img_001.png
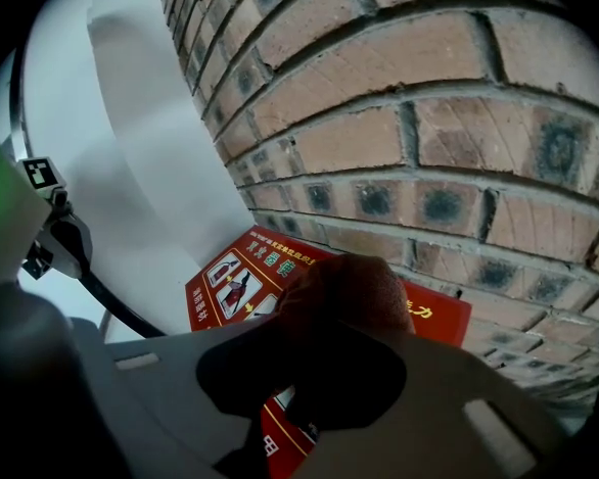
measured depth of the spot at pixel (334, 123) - 0.117 m
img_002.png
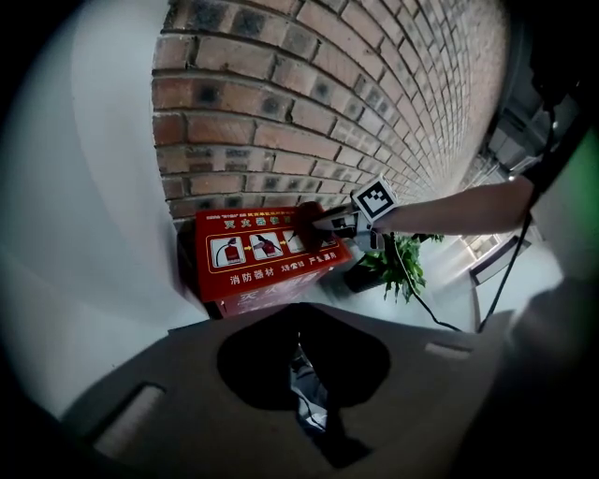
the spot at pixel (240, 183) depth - 0.309 m
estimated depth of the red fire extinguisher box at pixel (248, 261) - 0.261 m
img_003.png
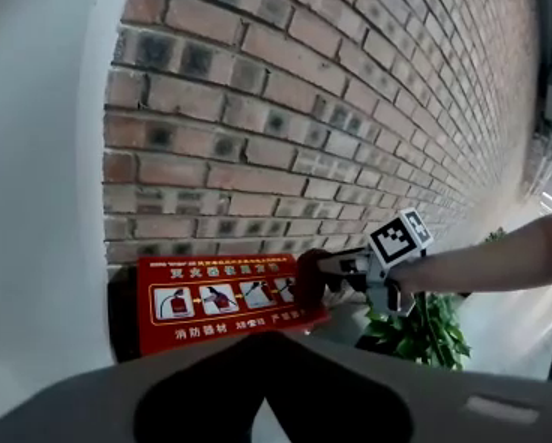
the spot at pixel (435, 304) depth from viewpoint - 0.744 m
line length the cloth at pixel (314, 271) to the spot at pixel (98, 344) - 0.395 m
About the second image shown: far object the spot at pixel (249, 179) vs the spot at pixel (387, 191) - the spot at pixel (249, 179)
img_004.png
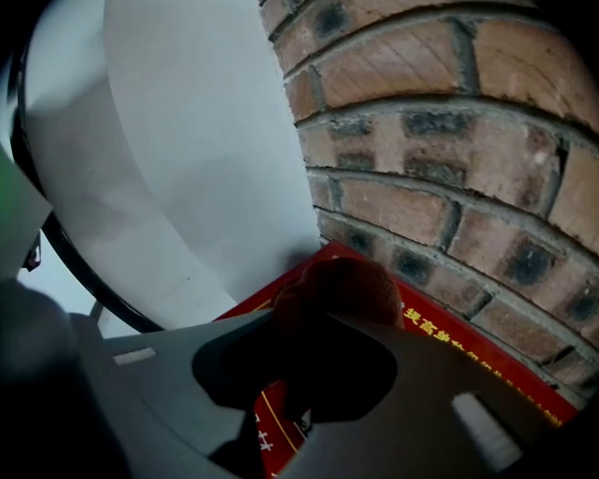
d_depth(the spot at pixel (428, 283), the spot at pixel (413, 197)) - 0.023 m
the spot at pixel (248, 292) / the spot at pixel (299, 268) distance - 0.110 m
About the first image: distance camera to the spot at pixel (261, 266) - 0.216 m
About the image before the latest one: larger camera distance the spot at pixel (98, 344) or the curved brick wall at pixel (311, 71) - the curved brick wall at pixel (311, 71)
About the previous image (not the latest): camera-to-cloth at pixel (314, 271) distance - 0.438 m
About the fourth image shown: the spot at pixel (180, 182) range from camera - 0.123 m
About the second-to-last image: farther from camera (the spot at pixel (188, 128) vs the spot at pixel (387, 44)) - the spot at pixel (387, 44)
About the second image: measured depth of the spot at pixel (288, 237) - 0.336 m
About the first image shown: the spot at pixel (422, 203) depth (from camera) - 0.109 m
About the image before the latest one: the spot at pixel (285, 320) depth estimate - 0.405 m
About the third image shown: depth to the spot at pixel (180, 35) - 0.251 m
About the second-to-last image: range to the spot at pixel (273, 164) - 0.464 m
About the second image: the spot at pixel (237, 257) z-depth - 0.258 m
